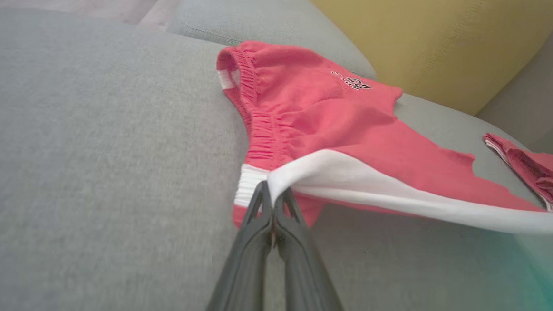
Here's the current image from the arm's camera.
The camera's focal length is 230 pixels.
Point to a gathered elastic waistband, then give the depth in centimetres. (253, 123), 18.4 cm
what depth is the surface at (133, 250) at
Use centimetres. 11.8 cm
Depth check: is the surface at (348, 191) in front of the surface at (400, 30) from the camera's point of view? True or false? True
